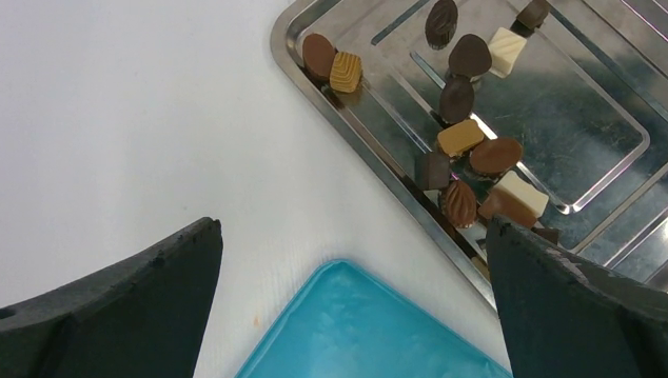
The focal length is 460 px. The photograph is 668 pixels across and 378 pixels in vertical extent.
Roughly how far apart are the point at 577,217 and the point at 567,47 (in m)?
0.131

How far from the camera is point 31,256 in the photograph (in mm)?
367

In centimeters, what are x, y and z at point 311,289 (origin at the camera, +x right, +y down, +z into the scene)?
(-1.6, 7.2, 33.2)

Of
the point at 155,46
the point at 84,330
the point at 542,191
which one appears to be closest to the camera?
the point at 84,330

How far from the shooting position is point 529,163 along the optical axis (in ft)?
1.073

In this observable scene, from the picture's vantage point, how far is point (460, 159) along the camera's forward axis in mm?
334

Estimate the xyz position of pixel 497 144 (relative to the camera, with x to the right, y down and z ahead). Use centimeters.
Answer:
(11.6, -3.1, 31.6)

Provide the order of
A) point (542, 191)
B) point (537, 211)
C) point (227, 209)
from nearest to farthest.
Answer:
point (537, 211) → point (542, 191) → point (227, 209)

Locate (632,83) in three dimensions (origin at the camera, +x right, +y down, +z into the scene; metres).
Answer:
(0.225, -0.079, 0.326)

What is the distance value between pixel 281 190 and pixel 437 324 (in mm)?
149

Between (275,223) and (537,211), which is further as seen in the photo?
(275,223)

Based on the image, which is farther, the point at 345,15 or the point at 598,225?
the point at 345,15

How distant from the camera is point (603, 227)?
0.313 metres

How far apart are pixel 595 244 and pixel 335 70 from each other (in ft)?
0.735

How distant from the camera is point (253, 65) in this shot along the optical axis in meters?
0.368

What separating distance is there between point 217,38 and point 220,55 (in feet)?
0.051

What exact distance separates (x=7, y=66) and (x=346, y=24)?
29.2cm

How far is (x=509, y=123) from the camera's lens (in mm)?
334

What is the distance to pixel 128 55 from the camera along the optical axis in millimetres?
384

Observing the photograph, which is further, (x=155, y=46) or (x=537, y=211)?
(x=155, y=46)

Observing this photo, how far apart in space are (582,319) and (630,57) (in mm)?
330

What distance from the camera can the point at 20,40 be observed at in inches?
15.74

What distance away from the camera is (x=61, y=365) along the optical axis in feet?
0.234
